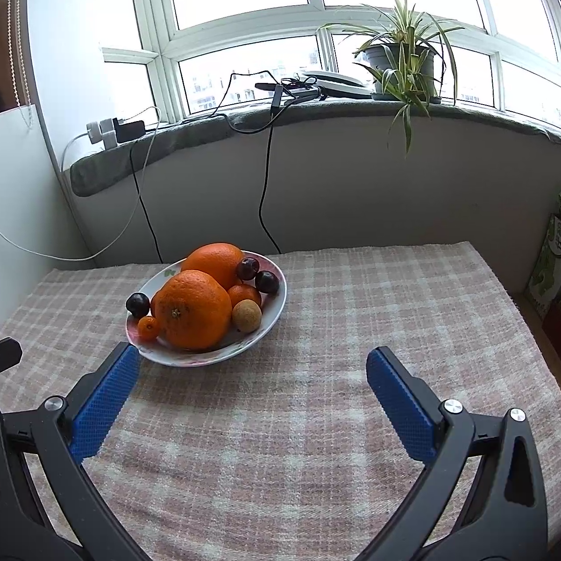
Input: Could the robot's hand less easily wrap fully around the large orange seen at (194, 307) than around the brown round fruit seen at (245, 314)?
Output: yes
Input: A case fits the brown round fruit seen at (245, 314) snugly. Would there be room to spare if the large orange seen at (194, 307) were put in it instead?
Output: no
